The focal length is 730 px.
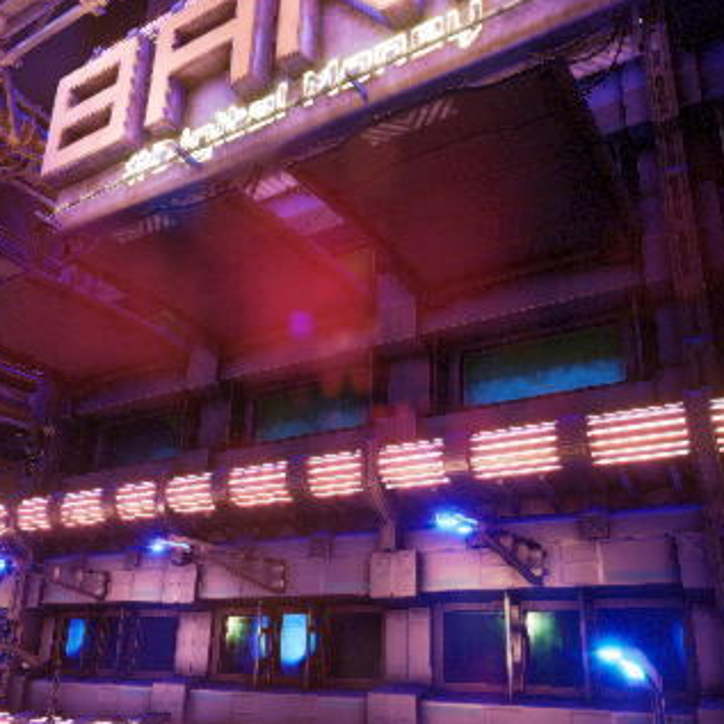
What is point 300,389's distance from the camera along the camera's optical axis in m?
15.8

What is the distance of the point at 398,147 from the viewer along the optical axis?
10.2 m

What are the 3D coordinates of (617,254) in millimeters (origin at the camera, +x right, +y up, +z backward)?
(4161, 1710, -11900)

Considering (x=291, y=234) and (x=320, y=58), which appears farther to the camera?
(x=320, y=58)

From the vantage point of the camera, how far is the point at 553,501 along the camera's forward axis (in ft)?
36.5

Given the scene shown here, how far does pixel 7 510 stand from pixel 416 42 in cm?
1394

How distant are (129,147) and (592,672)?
1596cm

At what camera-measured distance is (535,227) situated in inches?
469

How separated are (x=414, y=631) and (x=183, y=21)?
15.6 meters

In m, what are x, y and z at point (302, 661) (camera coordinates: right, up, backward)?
(-1.11, -5.67, -13.51)

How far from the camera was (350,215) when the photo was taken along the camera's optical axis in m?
11.7

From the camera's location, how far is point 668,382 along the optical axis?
10.8m

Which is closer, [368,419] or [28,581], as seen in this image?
[368,419]

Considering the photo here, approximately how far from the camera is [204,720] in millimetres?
13389

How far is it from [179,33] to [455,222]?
11.0 m

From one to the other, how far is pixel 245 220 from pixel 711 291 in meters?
7.42

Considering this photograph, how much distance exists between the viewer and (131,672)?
1546 centimetres

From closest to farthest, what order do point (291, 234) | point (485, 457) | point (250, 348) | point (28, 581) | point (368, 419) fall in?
point (485, 457) < point (291, 234) < point (368, 419) < point (250, 348) < point (28, 581)

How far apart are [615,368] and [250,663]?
350 inches

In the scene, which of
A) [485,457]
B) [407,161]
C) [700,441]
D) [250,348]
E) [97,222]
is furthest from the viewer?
[97,222]

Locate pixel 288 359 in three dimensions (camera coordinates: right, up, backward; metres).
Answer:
(-1.51, 0.01, -15.34)

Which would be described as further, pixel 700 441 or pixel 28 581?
pixel 28 581

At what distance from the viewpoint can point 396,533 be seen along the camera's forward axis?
12266 mm
